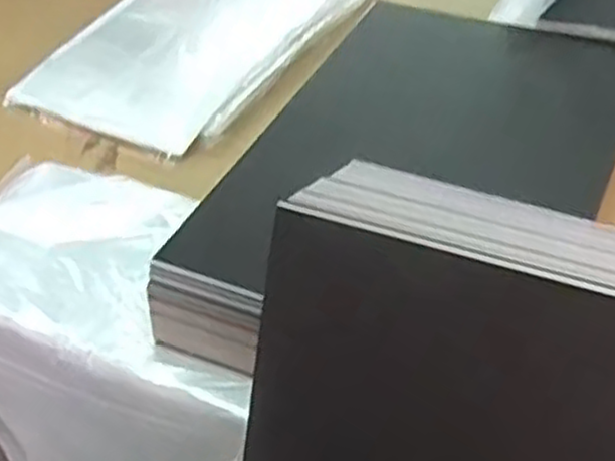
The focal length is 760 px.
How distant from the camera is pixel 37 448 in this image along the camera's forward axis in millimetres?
565

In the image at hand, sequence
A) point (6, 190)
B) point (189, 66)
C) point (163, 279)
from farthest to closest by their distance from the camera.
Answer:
point (189, 66), point (6, 190), point (163, 279)

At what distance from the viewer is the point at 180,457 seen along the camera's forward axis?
533mm

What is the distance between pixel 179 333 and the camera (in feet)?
1.700

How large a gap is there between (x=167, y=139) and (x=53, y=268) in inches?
6.53

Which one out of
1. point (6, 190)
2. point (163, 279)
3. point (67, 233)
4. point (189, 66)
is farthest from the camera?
point (189, 66)

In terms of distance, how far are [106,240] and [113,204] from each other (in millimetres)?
36

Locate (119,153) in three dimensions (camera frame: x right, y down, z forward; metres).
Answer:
(-0.177, -0.072, 0.714)

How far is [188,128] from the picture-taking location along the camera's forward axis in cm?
70.3

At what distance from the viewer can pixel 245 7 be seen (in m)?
0.842

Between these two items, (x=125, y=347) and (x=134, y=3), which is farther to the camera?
(x=134, y=3)

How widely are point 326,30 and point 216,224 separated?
350 millimetres

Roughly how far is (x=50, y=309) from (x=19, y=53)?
511mm

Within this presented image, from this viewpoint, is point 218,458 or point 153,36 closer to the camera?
point 218,458

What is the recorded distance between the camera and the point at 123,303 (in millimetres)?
556

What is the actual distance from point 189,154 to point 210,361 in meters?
0.235

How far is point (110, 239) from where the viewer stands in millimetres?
601

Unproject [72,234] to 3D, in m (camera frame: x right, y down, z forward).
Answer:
(-0.190, 0.004, 0.612)

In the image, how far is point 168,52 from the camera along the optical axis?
2.569 feet

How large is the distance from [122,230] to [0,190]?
15.3cm

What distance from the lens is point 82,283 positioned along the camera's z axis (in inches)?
22.77

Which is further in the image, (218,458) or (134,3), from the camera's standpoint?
(134,3)

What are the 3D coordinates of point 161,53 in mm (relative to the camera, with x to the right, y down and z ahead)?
(-149, -178, 782)
